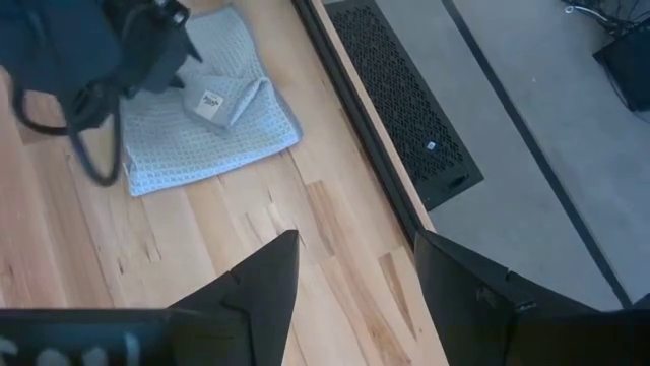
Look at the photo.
deeper object, the point at <305, 235> vs the point at <463, 217> - the point at <463, 217>
viewer distance to the point at <454, 37> - 179.2 cm
dist the point at <98, 142> to the point at <428, 193> - 63.9 cm
the point at <305, 235> distance from the point at <274, 160> - 9.9 cm
